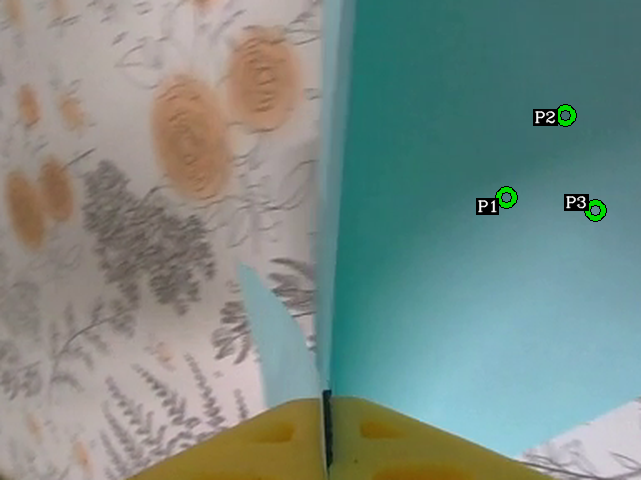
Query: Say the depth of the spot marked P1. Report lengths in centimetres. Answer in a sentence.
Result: The spot marked P1 sits about 13.6 cm away.
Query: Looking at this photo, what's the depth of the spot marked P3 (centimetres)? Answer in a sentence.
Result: The depth is 12.5 cm.
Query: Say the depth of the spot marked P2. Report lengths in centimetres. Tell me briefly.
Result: 12.2 cm or so.
